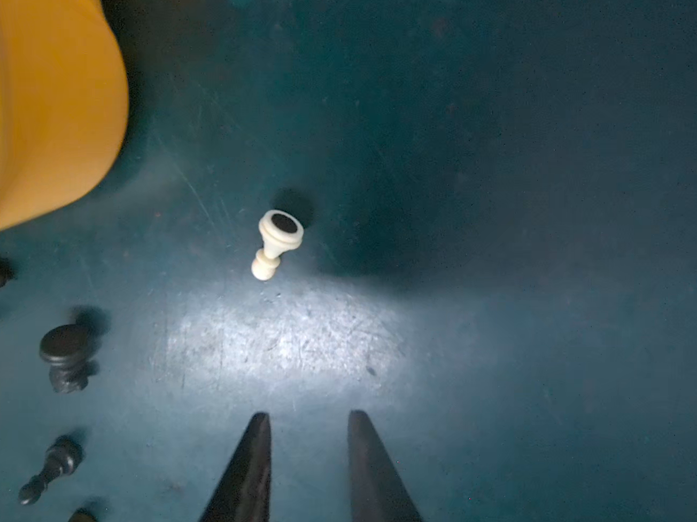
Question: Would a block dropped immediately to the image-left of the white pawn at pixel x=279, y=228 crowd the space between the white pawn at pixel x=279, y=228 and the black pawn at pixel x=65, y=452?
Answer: yes

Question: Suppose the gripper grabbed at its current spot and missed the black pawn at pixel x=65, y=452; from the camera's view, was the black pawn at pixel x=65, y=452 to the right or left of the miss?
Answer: left

